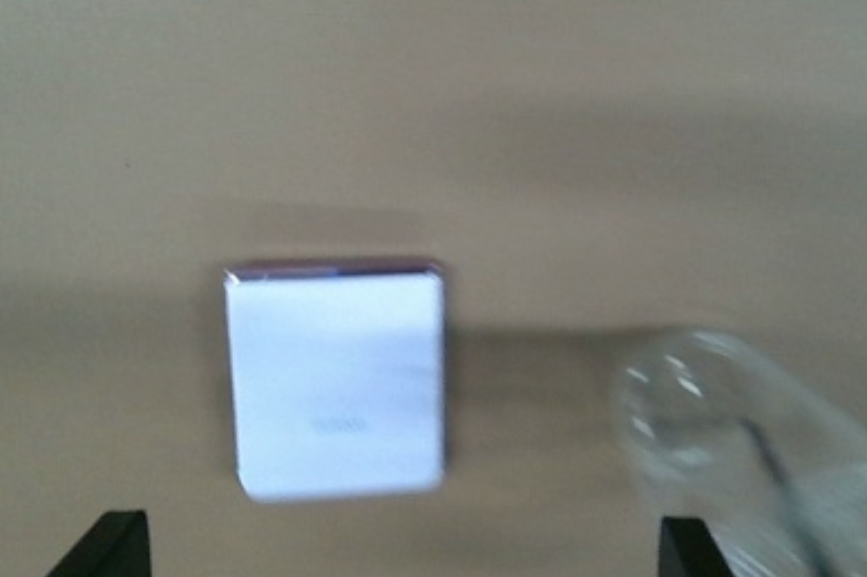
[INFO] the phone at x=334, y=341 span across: 0.078 m
